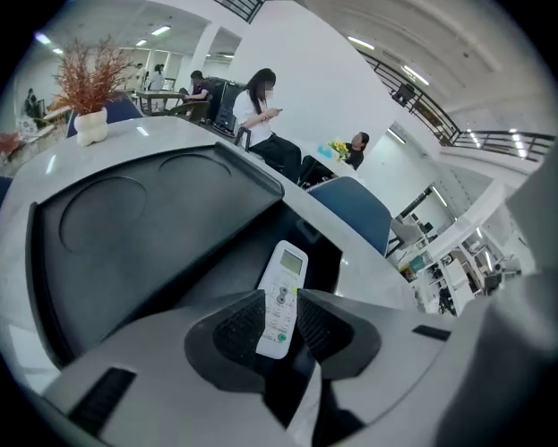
Tell me how far into the scene the point at 184,199 sits, measured from the camera. I need it in cm. Answer: 10.5 cm.
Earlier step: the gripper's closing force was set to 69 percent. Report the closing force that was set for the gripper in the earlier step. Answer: The gripper's closing force was set to 69 percent.
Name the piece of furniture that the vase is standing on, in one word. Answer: Table
So how far away from us is the point at 183,242 in this picture (cm)? Answer: 8.3 cm.
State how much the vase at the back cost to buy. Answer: I can't tell the vase's price from a photo.
How far does the remote seen at 281,288 sit from the point at 352,193 (cm)? Answer: 50.7 cm.
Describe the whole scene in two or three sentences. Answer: A gripper holds a white remote control over a light-coloured table with a black tray on it. A white vase of reddish dried stems stands toward the back of the table, and a blue chair is beside it. Behind are several people in a bright, open indoor space with white walls and black railings.
Tell me how far into the scene the remote seen at 281,288 sits, measured from the camera. I need it in cm. Answer: 13.7 cm.
